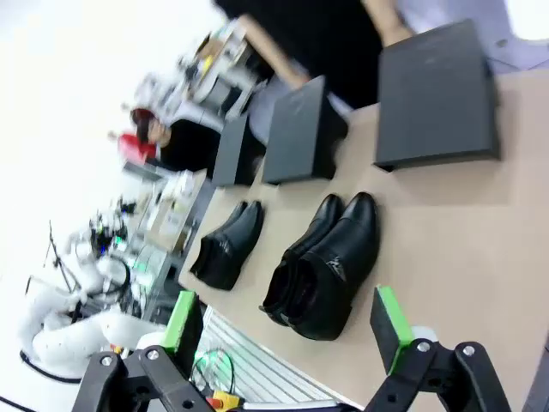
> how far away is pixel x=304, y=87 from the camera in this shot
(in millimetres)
753 millimetres
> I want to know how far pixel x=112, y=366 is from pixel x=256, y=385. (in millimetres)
821 millimetres
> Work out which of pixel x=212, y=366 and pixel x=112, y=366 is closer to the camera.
Pixel x=112, y=366
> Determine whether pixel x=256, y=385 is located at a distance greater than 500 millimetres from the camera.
Yep
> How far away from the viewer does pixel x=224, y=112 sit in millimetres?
4399 millimetres
